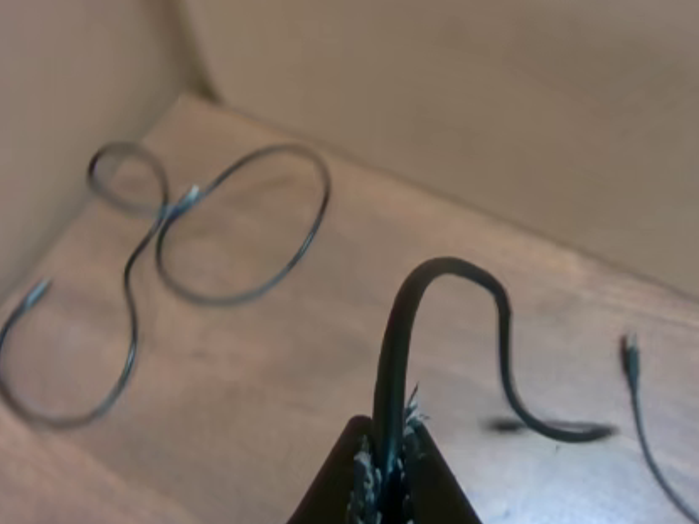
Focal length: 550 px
Would you say the surface at (x=174, y=373) sits under 30 centimeters away from the camera?
Answer: no
Measure the surface at (x=184, y=497) to the surface at (x=37, y=100), straight line. Measure in centimeters. A rough figure will do.
Answer: 38
When you look at this photo, can you tell me which of the two, the surface at (x=204, y=280) or the surface at (x=593, y=39), is positioned farther away from the camera that took it?
Answer: surface at (x=204, y=280)
